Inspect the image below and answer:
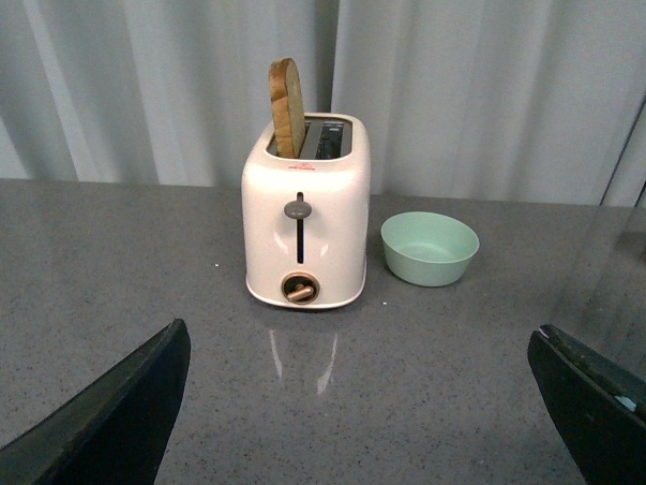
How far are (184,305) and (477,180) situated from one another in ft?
1.691

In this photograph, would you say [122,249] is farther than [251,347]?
Yes

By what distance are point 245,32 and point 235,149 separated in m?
0.191

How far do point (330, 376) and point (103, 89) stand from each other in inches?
23.57

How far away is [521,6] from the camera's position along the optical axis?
1.915ft

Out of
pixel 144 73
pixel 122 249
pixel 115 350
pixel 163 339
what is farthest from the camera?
pixel 144 73

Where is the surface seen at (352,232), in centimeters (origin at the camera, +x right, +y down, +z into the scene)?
(2.9, -1.0, 41.7)

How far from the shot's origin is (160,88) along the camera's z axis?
0.660 m

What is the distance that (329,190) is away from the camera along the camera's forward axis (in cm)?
39.1

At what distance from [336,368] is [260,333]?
9.0cm

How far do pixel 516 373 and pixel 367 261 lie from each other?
22.7 cm

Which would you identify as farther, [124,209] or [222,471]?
[124,209]

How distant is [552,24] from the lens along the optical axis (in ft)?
1.937

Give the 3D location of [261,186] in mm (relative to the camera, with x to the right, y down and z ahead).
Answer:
(-57, -52, 397)

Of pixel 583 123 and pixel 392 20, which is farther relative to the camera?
pixel 583 123

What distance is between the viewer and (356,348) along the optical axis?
429 millimetres

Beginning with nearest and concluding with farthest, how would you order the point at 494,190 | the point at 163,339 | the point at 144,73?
the point at 163,339
the point at 144,73
the point at 494,190

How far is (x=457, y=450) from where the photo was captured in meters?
0.335

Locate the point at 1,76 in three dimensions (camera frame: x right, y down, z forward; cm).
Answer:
(-51.6, -26.6, 67.7)

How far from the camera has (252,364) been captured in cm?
40.7

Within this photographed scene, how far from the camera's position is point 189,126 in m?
0.697

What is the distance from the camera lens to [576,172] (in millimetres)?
698

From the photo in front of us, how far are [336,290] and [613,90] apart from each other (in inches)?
20.42
